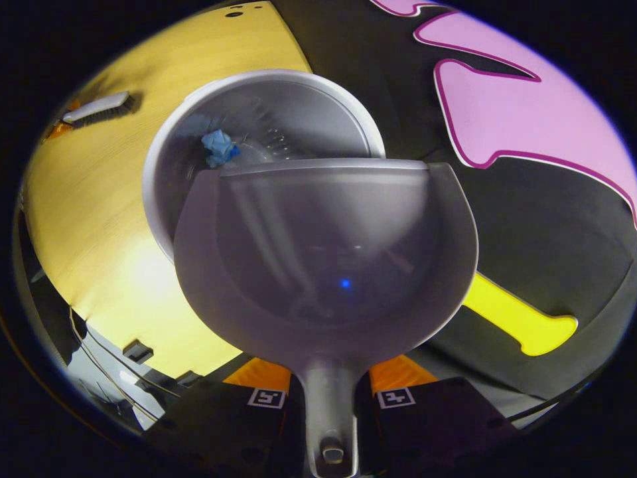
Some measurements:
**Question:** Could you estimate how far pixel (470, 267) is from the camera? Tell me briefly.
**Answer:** 0.11 m, roughly.

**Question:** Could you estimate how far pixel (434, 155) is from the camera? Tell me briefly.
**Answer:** 0.21 m, roughly.

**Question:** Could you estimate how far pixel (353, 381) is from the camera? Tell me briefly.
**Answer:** 0.08 m, roughly.

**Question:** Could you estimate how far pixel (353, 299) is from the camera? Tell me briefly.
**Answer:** 0.15 m, roughly.

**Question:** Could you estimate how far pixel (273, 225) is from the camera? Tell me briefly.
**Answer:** 0.16 m, roughly.

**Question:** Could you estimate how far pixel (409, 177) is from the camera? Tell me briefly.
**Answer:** 0.15 m, roughly.

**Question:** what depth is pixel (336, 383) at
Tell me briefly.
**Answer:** Around 0.08 m.

